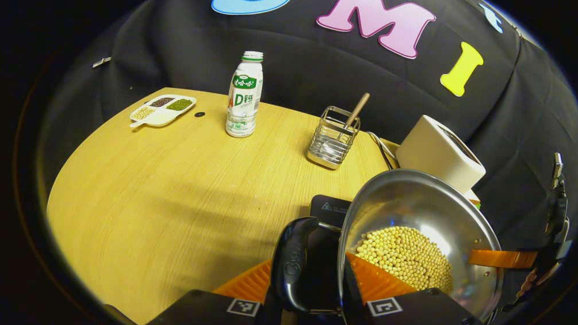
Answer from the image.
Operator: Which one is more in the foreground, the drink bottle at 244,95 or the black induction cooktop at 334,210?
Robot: The black induction cooktop
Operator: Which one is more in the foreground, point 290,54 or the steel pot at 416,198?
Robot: The steel pot at 416,198
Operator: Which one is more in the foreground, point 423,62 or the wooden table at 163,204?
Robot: The wooden table at 163,204
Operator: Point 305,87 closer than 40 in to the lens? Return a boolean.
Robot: True
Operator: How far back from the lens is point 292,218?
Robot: Approximately 252 mm
